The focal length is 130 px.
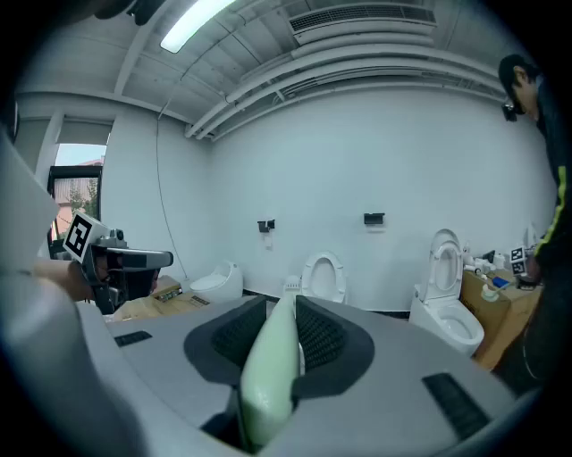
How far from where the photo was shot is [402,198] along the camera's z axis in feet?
3.232

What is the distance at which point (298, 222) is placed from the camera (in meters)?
1.466

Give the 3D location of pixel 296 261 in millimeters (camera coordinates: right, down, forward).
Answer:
(158, 350, 1522)

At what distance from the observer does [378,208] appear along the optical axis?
1.100 metres

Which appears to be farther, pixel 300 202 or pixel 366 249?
pixel 300 202

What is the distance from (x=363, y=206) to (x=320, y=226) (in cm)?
46.5

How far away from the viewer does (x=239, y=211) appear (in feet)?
5.950

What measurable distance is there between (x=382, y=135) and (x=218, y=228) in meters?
2.443

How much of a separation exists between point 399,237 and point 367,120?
1215 millimetres

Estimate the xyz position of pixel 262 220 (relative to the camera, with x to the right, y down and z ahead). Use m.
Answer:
(-0.252, -0.133, 1.665)

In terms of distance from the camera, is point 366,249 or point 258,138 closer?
point 366,249

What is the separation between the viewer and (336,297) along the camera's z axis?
3.149ft

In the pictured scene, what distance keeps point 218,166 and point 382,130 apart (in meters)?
2.241

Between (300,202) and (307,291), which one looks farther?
(300,202)

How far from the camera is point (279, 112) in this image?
1.415 m

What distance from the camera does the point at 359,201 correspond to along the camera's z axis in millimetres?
1171

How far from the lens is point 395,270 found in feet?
3.478
